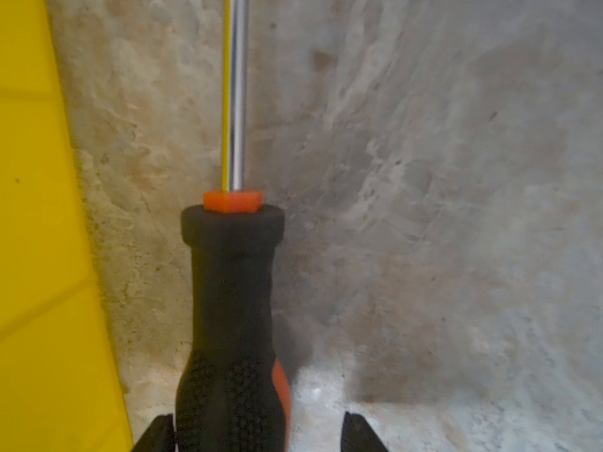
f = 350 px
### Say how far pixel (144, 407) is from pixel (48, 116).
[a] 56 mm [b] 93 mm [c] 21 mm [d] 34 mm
[b]

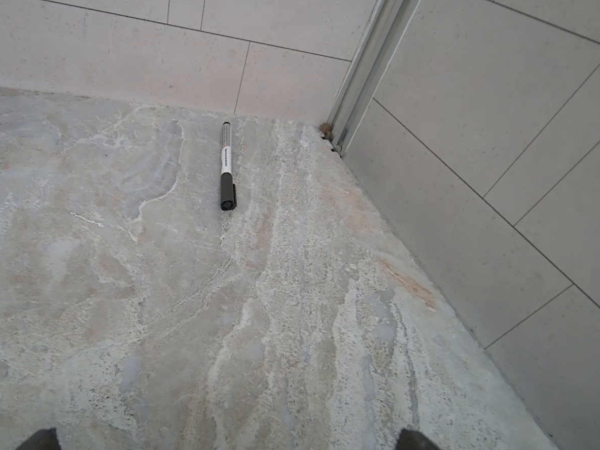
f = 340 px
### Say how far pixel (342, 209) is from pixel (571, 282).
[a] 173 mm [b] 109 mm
[a]

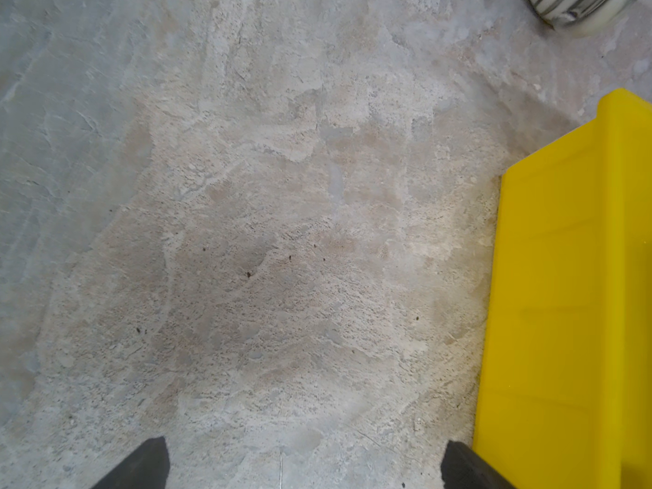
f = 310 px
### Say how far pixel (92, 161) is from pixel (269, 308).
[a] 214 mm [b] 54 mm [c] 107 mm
[c]

